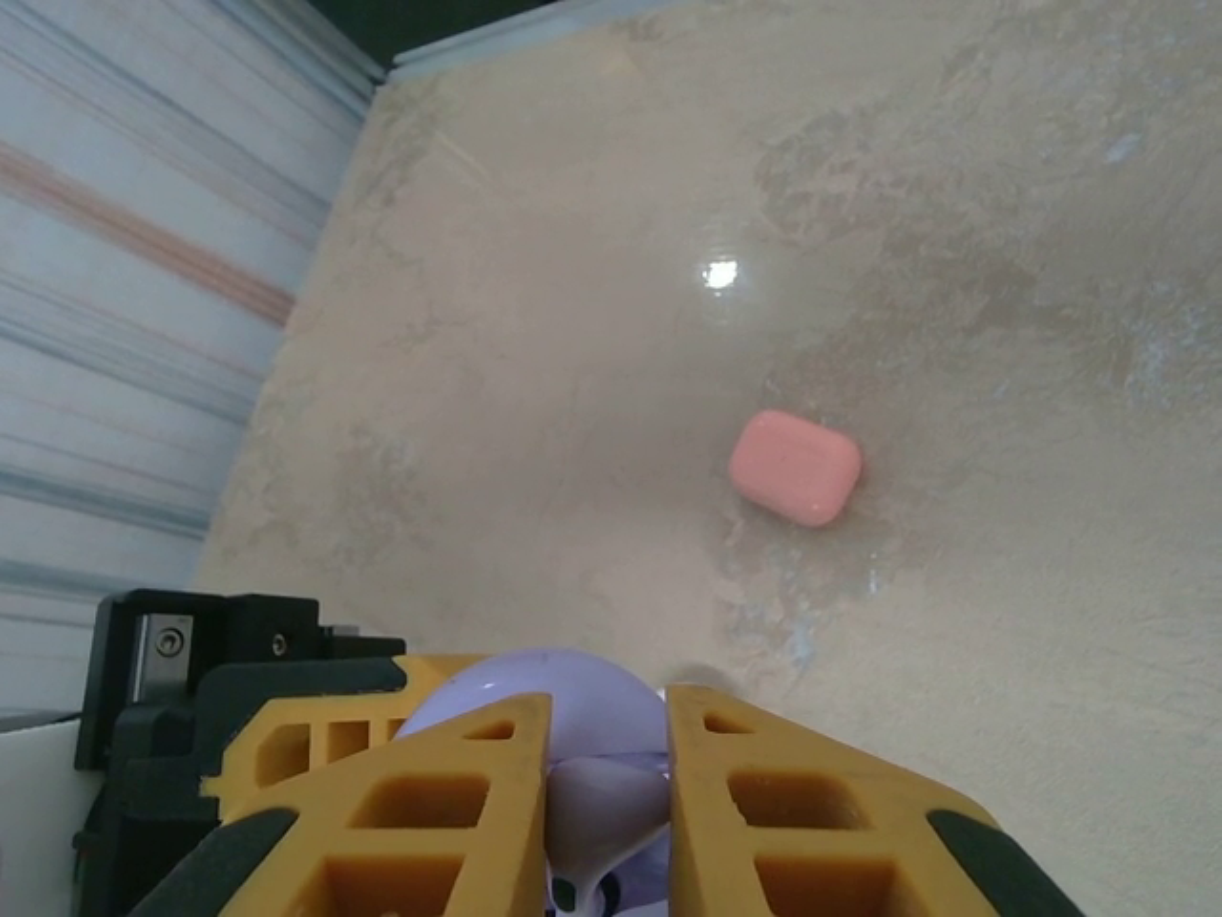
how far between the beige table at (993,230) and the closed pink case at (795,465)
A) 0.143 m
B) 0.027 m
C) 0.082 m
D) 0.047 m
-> A
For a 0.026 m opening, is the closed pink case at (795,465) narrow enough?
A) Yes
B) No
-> B
